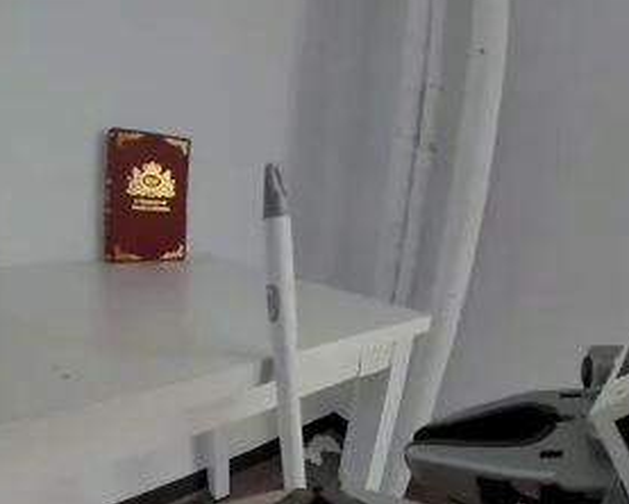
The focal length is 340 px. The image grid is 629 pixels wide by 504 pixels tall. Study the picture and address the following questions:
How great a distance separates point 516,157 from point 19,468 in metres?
1.092

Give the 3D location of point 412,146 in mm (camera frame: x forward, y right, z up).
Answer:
(851, 243, 269)

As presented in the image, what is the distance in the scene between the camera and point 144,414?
0.634ft

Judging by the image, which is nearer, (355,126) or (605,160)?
(605,160)

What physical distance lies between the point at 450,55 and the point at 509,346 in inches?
30.81

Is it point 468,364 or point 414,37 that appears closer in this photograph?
point 414,37

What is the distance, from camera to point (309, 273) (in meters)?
1.110

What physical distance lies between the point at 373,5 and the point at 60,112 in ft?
3.539

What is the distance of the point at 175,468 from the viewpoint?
2.692 feet

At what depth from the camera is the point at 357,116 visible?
3.856ft

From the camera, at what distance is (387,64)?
1.105 meters

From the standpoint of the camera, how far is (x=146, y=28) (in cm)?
66.1

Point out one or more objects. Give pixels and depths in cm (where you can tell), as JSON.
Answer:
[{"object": "red book", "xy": [148, 194], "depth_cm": 69.1}, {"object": "broom", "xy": [284, 339]}]

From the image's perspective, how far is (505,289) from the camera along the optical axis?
88.3 centimetres

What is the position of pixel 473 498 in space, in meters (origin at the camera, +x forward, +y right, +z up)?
(0.139, 0.084, -0.123)

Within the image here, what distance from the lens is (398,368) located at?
1.552 feet

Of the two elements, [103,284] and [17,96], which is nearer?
[103,284]

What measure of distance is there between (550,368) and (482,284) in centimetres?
30.0
